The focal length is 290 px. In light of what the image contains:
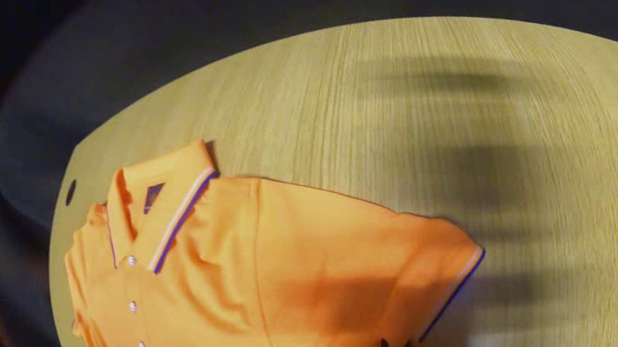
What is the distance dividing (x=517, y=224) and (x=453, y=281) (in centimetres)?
5.2

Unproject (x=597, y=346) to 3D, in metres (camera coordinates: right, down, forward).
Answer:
(0.153, 0.103, 0.064)

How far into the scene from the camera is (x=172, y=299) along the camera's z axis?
0.587 ft

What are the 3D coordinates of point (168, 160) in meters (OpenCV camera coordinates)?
(-0.133, -0.020, 0.246)

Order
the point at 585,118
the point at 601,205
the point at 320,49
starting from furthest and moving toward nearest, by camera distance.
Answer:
1. the point at 320,49
2. the point at 585,118
3. the point at 601,205

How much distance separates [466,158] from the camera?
0.488 feet

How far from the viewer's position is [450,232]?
13.3 centimetres

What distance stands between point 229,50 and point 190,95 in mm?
74

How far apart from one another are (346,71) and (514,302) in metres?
0.219

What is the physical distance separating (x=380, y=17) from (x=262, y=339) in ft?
1.061

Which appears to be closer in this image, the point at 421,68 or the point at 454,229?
the point at 454,229

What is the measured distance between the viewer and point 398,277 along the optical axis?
134 millimetres

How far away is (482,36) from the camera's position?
0.191 metres

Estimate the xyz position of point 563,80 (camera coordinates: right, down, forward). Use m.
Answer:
(0.183, -0.099, 0.145)

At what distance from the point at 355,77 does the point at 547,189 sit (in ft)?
0.538

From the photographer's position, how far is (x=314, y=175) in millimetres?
183

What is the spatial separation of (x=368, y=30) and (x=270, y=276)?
0.818 ft

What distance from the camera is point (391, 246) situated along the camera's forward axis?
14.4 centimetres

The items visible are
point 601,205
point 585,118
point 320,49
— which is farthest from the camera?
point 320,49

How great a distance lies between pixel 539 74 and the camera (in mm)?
155

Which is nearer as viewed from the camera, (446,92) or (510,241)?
(510,241)

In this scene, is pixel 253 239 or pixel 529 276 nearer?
pixel 529 276

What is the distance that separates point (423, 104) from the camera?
0.177m
